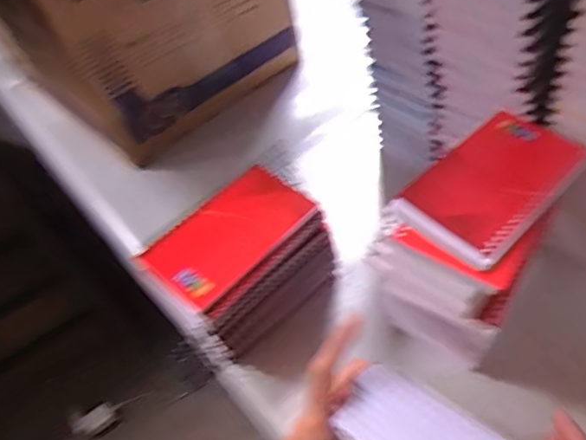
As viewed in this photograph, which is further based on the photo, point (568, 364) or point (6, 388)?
point (6, 388)

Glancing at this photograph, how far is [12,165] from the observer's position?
115.1 cm

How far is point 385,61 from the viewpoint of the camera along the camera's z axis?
0.488 metres

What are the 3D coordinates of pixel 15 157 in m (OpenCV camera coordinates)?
(-0.544, -0.127, 1.137)

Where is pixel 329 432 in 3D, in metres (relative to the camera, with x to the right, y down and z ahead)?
(0.025, 0.134, 0.330)

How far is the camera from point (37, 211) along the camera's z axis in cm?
122.4

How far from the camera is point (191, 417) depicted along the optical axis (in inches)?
51.47

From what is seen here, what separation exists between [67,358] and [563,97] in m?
1.285

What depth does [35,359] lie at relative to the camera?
1312 mm

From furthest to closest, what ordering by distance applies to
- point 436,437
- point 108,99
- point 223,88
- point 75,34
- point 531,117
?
point 223,88, point 108,99, point 75,34, point 531,117, point 436,437

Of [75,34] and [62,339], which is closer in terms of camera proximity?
[75,34]

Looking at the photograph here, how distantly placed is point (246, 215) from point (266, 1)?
1.057 ft

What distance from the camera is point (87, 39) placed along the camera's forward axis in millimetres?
539

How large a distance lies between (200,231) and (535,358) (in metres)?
0.322

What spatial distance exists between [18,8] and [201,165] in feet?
0.747

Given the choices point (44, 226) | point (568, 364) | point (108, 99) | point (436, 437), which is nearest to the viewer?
point (436, 437)

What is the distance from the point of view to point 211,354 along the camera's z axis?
0.428 m

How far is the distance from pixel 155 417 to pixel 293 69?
0.939m

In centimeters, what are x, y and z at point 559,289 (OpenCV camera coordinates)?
(25.0, 6.6, 45.2)

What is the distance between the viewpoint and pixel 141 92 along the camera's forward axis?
1.957ft

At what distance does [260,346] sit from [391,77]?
282 millimetres

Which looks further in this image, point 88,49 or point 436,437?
point 88,49

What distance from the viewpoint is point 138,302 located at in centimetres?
137.4
